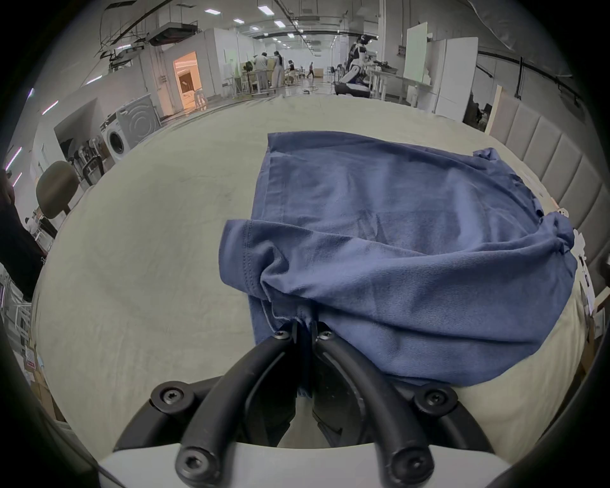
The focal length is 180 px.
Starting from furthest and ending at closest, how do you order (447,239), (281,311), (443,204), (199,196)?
(199,196)
(443,204)
(447,239)
(281,311)

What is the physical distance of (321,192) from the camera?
0.160 metres

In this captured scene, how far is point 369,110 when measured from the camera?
422 mm

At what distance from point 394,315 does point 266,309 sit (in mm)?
74

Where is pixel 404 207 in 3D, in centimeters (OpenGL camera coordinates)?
(9.1, 3.4, -14.8)

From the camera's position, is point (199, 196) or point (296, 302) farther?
point (199, 196)

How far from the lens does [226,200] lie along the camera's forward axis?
0.170 meters

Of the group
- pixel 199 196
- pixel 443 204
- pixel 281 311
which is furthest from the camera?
pixel 199 196

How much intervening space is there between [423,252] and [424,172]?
0.133 m

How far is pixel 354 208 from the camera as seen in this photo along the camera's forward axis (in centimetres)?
14.7

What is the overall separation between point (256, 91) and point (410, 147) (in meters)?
5.878

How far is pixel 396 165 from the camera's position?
0.187 m

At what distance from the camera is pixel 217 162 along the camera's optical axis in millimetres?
229

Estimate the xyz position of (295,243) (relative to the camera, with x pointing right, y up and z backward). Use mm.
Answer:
(-6, 1, -118)

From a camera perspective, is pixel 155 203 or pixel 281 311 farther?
pixel 155 203

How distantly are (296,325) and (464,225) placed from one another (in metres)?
0.179

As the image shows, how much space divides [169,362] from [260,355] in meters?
0.078

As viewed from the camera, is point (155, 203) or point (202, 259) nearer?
point (202, 259)

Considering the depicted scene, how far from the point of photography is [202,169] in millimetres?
221

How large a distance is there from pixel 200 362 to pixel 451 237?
0.214m

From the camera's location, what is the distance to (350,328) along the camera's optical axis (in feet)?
0.307

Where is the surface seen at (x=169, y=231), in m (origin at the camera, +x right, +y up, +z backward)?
(-0.138, 0.014, -0.150)

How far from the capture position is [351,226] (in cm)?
13.6
